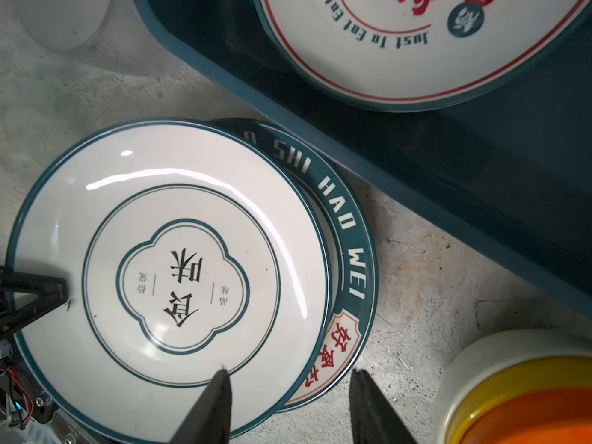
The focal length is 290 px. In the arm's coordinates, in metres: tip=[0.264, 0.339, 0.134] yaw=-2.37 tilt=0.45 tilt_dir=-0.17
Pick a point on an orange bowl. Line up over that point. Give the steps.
Orange bowl: at (564, 434)
Spot straight below the gripper: (322, 297)
Error right in the image: about 0.095 m
Error up in the image: about -0.023 m
Image right, in the arm's axes = (cos(yaw), sin(yaw)) = (cos(-2.37), sin(-2.37)) = (-0.717, -0.697)
Image up, in the arm's axes = (-sin(yaw), cos(yaw)) = (0.697, -0.717)
Move = error right * image right + error up * image up = 0.095 * (-0.717, -0.697) + (-0.023) * (0.697, -0.717) = (-0.084, -0.050) m
New position = tip + move = (0.264, 0.339) + (-0.084, -0.050) = (0.180, 0.289) m
Length of the move = sqrt((-0.084)^2 + (-0.050)^2) = 0.098 m
Already lined up (within 0.02 m)? 0.098 >= 0.02, so no
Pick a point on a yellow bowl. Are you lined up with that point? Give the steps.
Yellow bowl: at (547, 373)
Spot straight below the gripper: (322, 297)
Error right in the image: about 0.100 m
Error up in the image: about -0.013 m
Image right, in the arm's axes = (cos(yaw), sin(yaw)) = (cos(-2.37), sin(-2.37)) = (-0.717, -0.697)
Image up, in the arm's axes = (-sin(yaw), cos(yaw)) = (0.697, -0.717)
Move = error right * image right + error up * image up = 0.100 * (-0.717, -0.697) + (-0.013) * (0.697, -0.717) = (-0.081, -0.060) m
New position = tip + move = (0.264, 0.339) + (-0.081, -0.060) = (0.183, 0.279) m
Length of the move = sqrt((-0.081)^2 + (-0.060)^2) = 0.101 m
Lined up (within 0.02 m)? 0.101 >= 0.02, so no
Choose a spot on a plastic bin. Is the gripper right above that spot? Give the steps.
Plastic bin: at (547, 170)
Spot straight below the gripper: (322, 297)
Error right in the image: about 0.126 m
Error up in the image: about 0.070 m
Image right, in the arm's axes = (cos(yaw), sin(yaw)) = (cos(-2.37), sin(-2.37)) = (-0.717, -0.697)
Image up, in the arm's axes = (-sin(yaw), cos(yaw)) = (0.697, -0.717)
Move = error right * image right + error up * image up = 0.126 * (-0.717, -0.697) + 0.070 * (0.697, -0.717) = (-0.042, -0.138) m
New position = tip + move = (0.264, 0.339) + (-0.042, -0.138) = (0.222, 0.201) m
Length of the move = sqrt((-0.042)^2 + (-0.138)^2) = 0.144 m
Lined up (within 0.02 m)? 0.144 >= 0.02, so no
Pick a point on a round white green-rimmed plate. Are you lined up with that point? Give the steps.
Round white green-rimmed plate: at (171, 222)
Spot straight below the gripper: (322, 297)
Error right in the image: about -0.101 m
Error up in the image: about 0.040 m
Image right, in the arm's axes = (cos(yaw), sin(yaw)) = (cos(-2.37), sin(-2.37)) = (-0.717, -0.697)
Image up, in the arm's axes = (-sin(yaw), cos(yaw)) = (0.697, -0.717)
Move = error right * image right + error up * image up = -0.101 * (-0.717, -0.697) + 0.040 * (0.697, -0.717) = (0.100, 0.042) m
New position = tip + move = (0.264, 0.339) + (0.100, 0.042) = (0.364, 0.381) m
Length of the move = sqrt(0.100^2 + 0.042^2) = 0.108 m
Lined up (within 0.02 m)? 0.108 >= 0.02, so no
